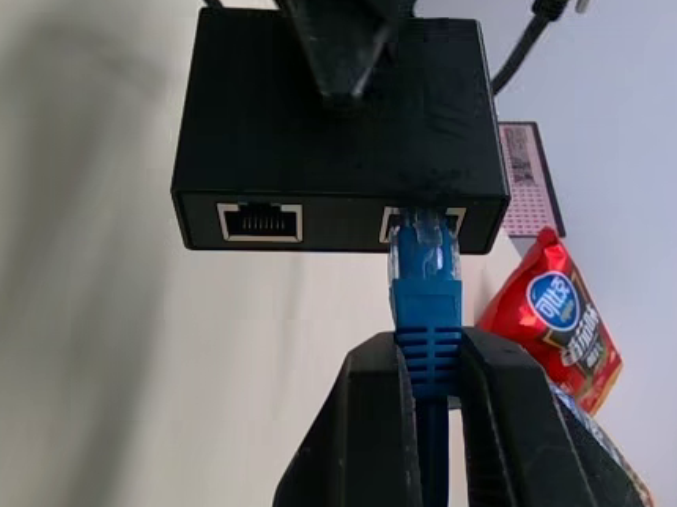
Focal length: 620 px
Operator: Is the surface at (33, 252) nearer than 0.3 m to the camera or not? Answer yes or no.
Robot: Yes.
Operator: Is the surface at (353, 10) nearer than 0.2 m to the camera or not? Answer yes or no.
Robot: Yes.
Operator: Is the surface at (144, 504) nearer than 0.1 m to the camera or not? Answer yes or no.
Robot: No.
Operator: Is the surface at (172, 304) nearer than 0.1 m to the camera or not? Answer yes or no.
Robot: No.
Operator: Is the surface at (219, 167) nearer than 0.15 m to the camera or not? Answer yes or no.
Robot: Yes.
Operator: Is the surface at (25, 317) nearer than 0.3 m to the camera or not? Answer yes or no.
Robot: Yes.
